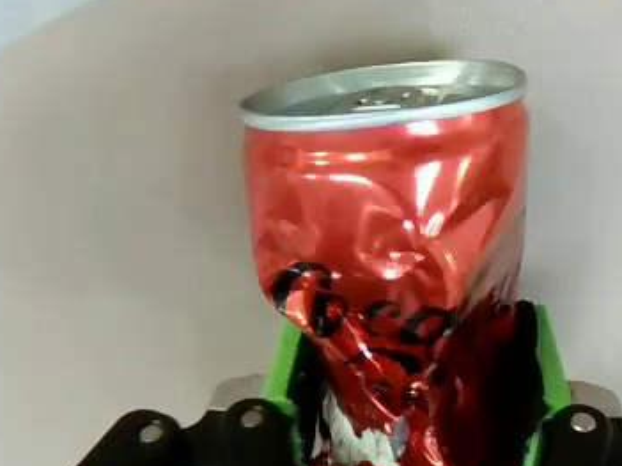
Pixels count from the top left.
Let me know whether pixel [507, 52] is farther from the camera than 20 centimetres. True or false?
false

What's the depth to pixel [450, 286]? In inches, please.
I'd say 4.3 inches.

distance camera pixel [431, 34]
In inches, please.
Roughly 5.2 inches from the viewpoint.

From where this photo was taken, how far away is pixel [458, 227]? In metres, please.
Looks like 0.105 metres.

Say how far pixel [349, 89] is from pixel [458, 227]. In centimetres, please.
That's roughly 3.1 centimetres.

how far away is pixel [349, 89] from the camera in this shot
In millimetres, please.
113 millimetres.

